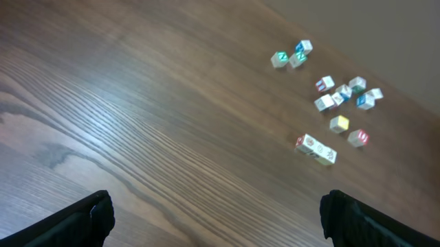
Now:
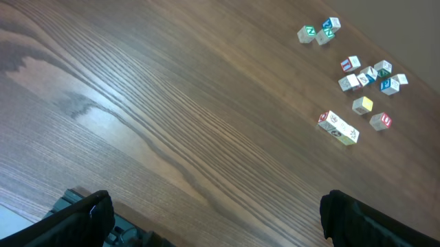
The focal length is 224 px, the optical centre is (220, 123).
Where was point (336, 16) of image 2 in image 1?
[308, 37]
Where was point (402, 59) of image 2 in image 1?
[375, 71]
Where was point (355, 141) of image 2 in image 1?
[332, 162]
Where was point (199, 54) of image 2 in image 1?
[174, 91]
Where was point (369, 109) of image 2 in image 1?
[345, 127]
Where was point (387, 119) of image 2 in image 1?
[364, 135]
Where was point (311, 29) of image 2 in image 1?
[283, 54]
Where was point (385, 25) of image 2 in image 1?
[355, 43]
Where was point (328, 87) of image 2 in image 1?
[304, 109]
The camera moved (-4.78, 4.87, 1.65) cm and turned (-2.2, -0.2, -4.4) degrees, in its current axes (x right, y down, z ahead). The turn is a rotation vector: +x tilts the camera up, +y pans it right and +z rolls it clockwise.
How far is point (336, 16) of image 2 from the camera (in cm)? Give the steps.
Match in image 1: (308, 37)
Lens distortion: small
Without the rotation = (308, 37) rotated by (2.2, 0.2, 4.4) degrees = (317, 34)
Parallax in x = 317 − 336 = -19 px
Pixels from centre = 317 − 220 = 97 px
Depth = (focal length × move right − pixels from centre × move ahead) ÷ parallax = (224 × (-4.78) − 97 × 1.65) ÷ (-19) = (-1070.72 − 160.05) ÷ (-19) = -1230.77 ÷ (-19) = 64.8 cm
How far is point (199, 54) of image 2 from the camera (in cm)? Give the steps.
Match in image 1: (174, 91)
Lens distortion: small
Without the rotation = (174, 91) rotated by (2.2, 0.2, 4.4) degrees = (177, 79)
Parallax in y = 79 − 54 = 25 px
Pixels from centre = 79 − 123 = -44 px
Depth = (focal length × move down − pixels from centre × move ahead) ÷ parallax = (224 × 4.87 − (-44) × 1.65) ÷ 25 = (1090.88 − (-72.6)) ÷ 25 = 1163.48 ÷ 25 = 46.5 cm
